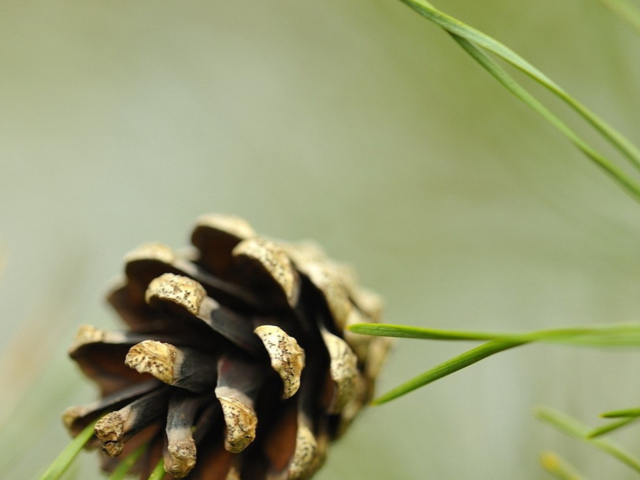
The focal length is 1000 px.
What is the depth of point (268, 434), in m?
0.133
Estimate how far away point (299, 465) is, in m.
0.123
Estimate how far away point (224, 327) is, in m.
0.130
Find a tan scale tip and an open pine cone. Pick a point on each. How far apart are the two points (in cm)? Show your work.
Tan scale tip: at (283, 356), depth ≈ 12.1 cm
Open pine cone: at (228, 365), depth ≈ 12.9 cm
Offset in the image plane ≈ 0.6 cm
Depth offset = 12.9 - 12.1 = 0.8 cm
Total distance = sqrt(offset in the image plane^2 + depth offset^2) = sqrt(0.6^2 + 0.8^2) = 1.0 cm
